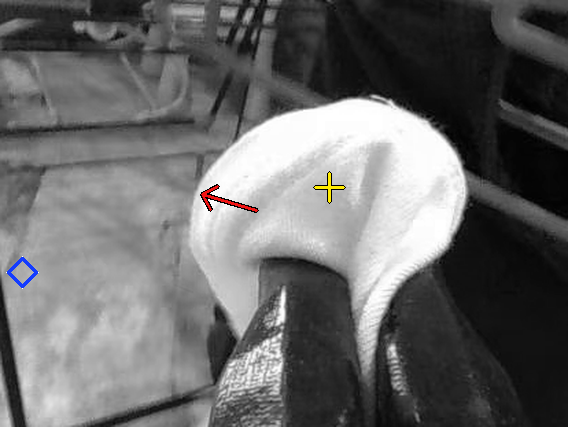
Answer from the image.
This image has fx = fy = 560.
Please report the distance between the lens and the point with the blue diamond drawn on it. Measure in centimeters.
The point with the blue diamond drawn on it is at a depth of 98.0 cm.
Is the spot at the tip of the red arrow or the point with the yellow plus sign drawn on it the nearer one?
Of the spot at the tip of the red arrow and the point with the yellow plus sign drawn on it, the lower depth value goes to the point with the yellow plus sign drawn on it.
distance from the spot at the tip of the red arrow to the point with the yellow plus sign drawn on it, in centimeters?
The Euclidean distance from the spot at the tip of the red arrow to the point with the yellow plus sign drawn on it measures 2.8 cm.
